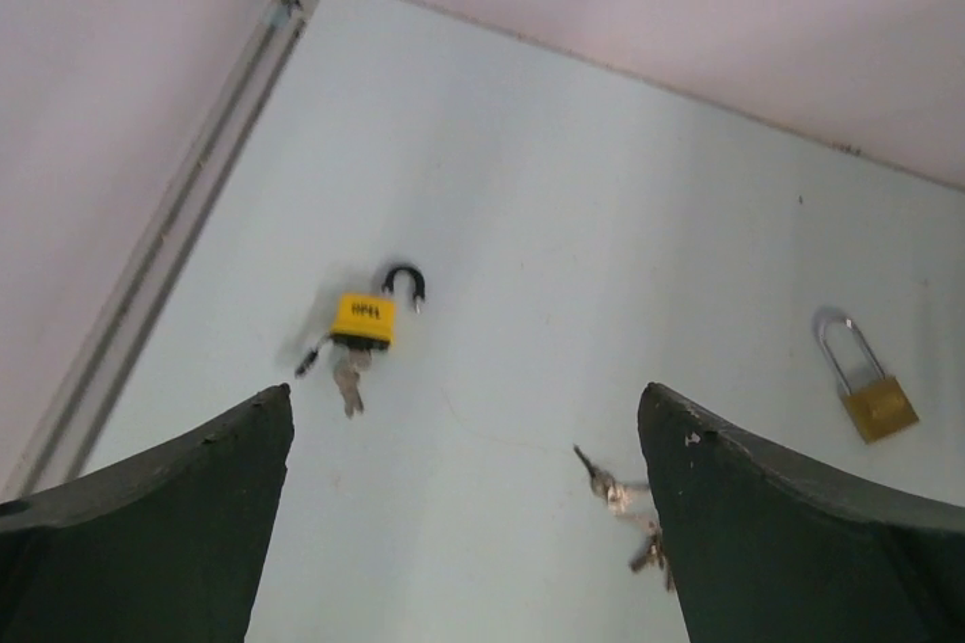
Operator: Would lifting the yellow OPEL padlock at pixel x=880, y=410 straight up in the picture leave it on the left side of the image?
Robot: no
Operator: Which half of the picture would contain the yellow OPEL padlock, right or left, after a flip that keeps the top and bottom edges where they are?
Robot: left
